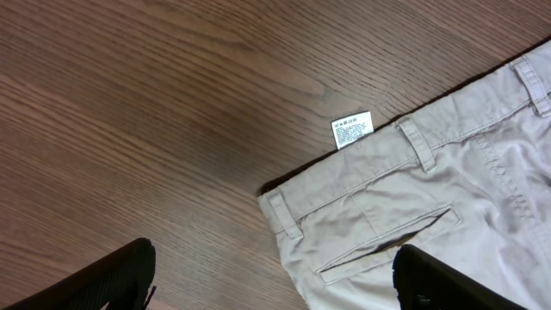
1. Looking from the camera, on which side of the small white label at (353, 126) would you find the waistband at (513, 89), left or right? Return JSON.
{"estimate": "right"}
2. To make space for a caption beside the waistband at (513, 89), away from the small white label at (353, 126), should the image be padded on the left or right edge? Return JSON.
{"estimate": "right"}
